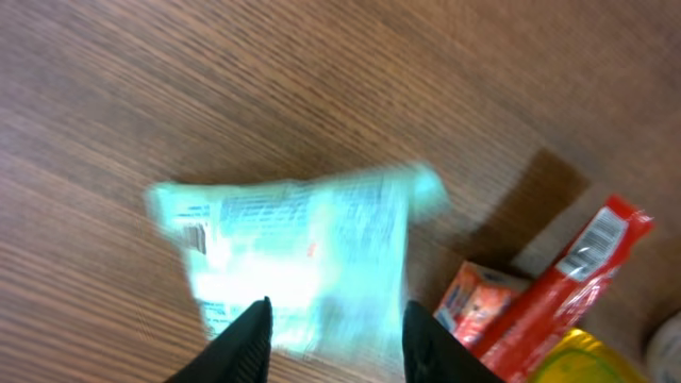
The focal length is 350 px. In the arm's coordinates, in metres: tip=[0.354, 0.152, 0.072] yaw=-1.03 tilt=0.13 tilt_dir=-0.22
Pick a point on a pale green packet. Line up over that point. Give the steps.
Pale green packet: pixel (294, 240)
Spot straight below the gripper: (324, 219)
Gap right in the image: about -0.014 m
Gap up in the image: about -0.010 m
Image right, in the arm's axes = (cos(yaw), sin(yaw)) = (cos(-1.03), sin(-1.03)) = (0.515, -0.857)
Image up, in the arm's axes = (-sin(yaw), cos(yaw)) = (0.857, 0.515)
Move = gap right * image right + gap up * image up = -0.014 * (0.515, -0.857) + (-0.010) * (0.857, 0.515) = (-0.016, 0.007) m
Target = tip + move = (0.354, 0.152) + (-0.016, 0.007) = (0.338, 0.159) m
Length of the move = sqrt((-0.016)^2 + 0.007^2) = 0.017 m
Lined up already (within 0.02 m)? 0.017 < 0.02, so yes
